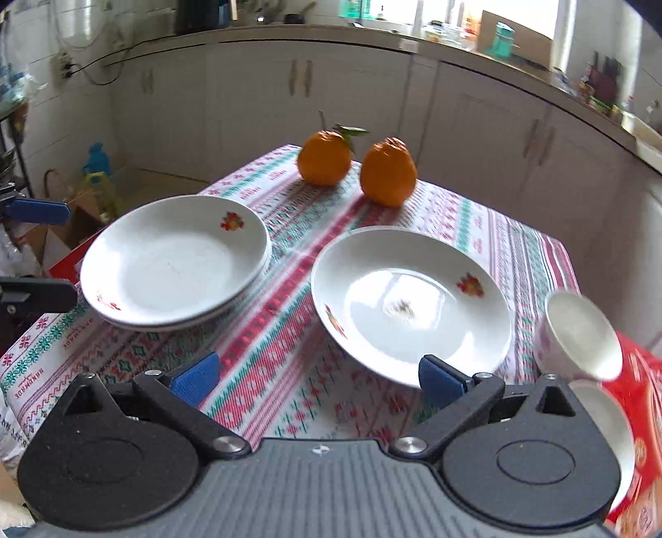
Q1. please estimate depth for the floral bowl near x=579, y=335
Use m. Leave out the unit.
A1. 0.237

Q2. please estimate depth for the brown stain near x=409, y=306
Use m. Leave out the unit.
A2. 0.282

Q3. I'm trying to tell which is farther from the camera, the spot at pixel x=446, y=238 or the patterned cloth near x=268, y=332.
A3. spot at pixel x=446, y=238

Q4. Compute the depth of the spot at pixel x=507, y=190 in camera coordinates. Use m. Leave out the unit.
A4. 0.886

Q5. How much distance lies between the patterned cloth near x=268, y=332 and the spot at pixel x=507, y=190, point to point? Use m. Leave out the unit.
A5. 1.003

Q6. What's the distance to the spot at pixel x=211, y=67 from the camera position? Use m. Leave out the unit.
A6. 0.977

